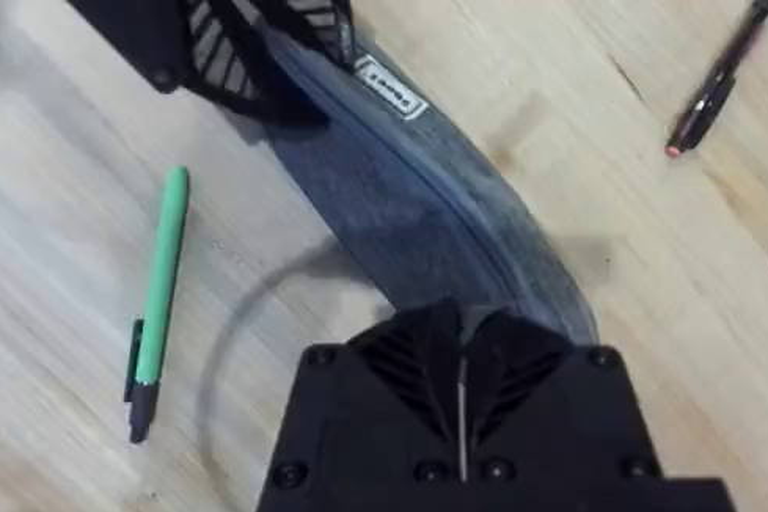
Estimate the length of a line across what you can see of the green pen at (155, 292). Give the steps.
True size ≈ 14.4 cm
Edges: (132, 442), (176, 167)
Apparent size = √((176 − 132)² + (442 − 167)²) = 278 px
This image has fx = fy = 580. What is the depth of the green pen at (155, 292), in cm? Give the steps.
Distance = focal length × true size / apparent size = 580 × 14.4 / 278 = 30.0 cm
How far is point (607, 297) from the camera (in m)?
0.332
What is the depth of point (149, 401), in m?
0.300
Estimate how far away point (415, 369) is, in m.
0.144
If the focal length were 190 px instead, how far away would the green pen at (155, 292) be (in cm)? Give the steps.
Distance = focal length × true size / apparent size = 190 × 14.4 / 278 = 9.8 cm
